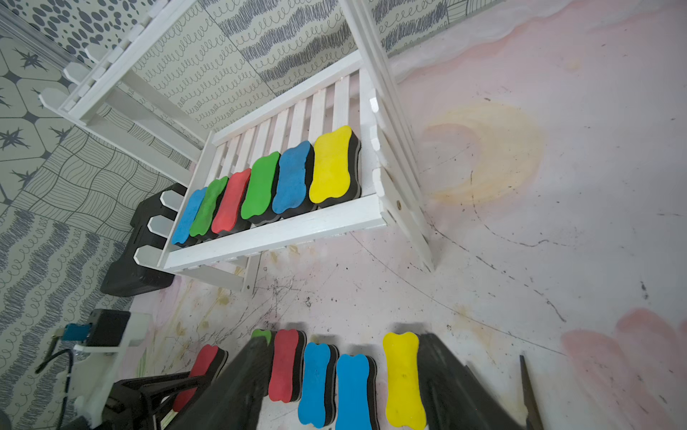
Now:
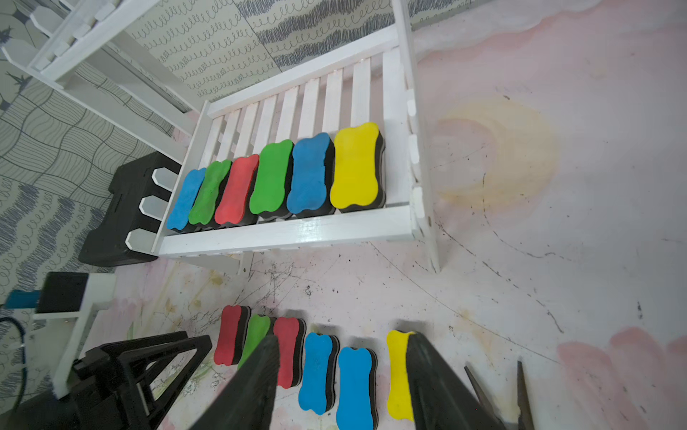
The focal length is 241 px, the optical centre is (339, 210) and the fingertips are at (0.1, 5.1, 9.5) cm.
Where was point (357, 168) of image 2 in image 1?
[333, 166]
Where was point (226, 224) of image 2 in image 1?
[221, 233]
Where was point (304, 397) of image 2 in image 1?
[303, 411]
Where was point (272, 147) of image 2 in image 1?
[262, 160]
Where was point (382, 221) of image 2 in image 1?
[356, 210]
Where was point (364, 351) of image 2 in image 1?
[362, 358]
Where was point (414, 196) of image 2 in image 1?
[374, 178]
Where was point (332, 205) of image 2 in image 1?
[312, 202]
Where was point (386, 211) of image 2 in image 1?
[359, 200]
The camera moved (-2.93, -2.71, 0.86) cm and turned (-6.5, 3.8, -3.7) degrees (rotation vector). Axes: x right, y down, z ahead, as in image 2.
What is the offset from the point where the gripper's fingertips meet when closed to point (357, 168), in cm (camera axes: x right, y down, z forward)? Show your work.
Same point in image 1: (333, 166)
Lens distortion: small
Without the rotation = (333, 166) rotated by (6.5, -3.8, 3.7) degrees = (320, 136)
Disparity in x = 320 − 357 = -37 px
Pixels from centre = 320 − 339 = -19 px
Depth = (focal length × move right − pixels from centre × move ahead) ÷ disparity = (241 × (-2.93) − (-19) × 0.86) ÷ (-37) = (-706.13 − (-16.34)) ÷ (-37) = -689.79 ÷ (-37) = 18.6 cm
Right of the camera ≈ 1.4 cm
Down from the camera ≈ -3.0 cm
Offset = (right, down, depth) − fingertips = (1.4, -3.0, 18.6) − (0.1, 5.1, 9.5) = (1.3, -8.1, 9.1) cm
Between the fingers? no
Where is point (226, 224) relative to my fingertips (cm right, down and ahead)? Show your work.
Same point in image 1: (221, 233)
Lens distortion: small
Without the rotation = (221, 233) rotated by (6.5, -3.8, 3.7) degrees = (200, 197)
Disparity in y = 197 − 224 = -27 px
Pixels from centre = 197 − 210 = -13 px
Depth = (focal length × move down − pixels from centre × move ahead) ÷ disparity = (241 × (-2.71) − (-13) × 0.86) ÷ (-27) = (-653.11 − (-11.18)) ÷ (-27) = -641.93 ÷ (-27) = 23.8 cm
Right of the camera = (x − centre x) × depth ÷ focal length = (226 − 339) × 23.8 ÷ 241 = -11.2 cm
Down from the camera = (y − centre y) × depth ÷ focal length = (224 − 210) × 23.8 ÷ 241 = 1.4 cm
Offset = (right, down, depth) − fingertips = (-11.2, 1.4, 23.8) − (0.1, 5.1, 9.5) = (-11.3, -3.7, 14.3) cm
Between the fingers? no
